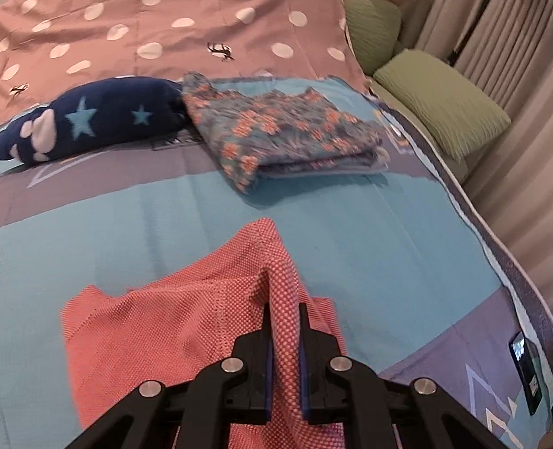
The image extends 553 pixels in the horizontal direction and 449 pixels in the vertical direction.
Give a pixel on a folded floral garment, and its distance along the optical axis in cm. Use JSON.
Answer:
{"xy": [286, 132], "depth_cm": 29.3}

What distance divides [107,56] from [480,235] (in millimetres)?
990

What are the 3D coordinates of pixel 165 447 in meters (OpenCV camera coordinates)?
(-0.031, 0.058, 0.049)

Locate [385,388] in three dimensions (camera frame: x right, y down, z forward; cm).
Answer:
(2.9, 4.4, 6.0)

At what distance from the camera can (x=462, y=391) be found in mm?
184

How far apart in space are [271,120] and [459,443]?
0.318 m

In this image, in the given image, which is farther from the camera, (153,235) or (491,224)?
(491,224)

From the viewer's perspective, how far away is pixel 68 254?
19.6 cm

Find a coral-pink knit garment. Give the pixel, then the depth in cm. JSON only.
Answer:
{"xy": [167, 331], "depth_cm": 14.9}

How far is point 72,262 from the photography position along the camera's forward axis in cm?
19.3

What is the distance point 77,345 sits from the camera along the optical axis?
0.443 ft

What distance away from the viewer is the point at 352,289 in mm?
233

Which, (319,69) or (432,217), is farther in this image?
(319,69)

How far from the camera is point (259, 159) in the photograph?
25.4 cm

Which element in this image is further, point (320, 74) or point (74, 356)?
point (320, 74)

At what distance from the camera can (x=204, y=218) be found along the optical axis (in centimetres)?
24.8

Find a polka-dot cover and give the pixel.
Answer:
(158, 22)

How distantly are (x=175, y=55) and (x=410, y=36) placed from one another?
108.8 cm

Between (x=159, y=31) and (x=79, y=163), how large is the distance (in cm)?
57.7

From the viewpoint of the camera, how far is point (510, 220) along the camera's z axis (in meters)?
0.785
